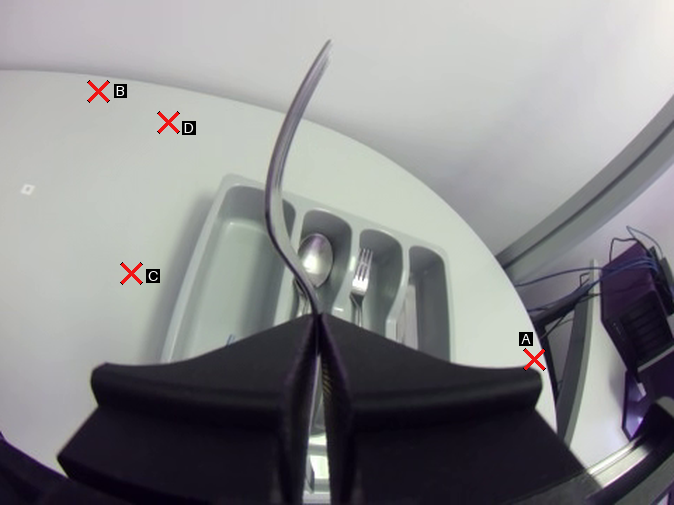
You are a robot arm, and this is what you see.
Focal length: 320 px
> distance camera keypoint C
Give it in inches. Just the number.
10.7
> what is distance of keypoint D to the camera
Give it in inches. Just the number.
15.2
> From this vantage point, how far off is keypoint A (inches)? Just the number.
18.1
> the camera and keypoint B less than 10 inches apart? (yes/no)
no
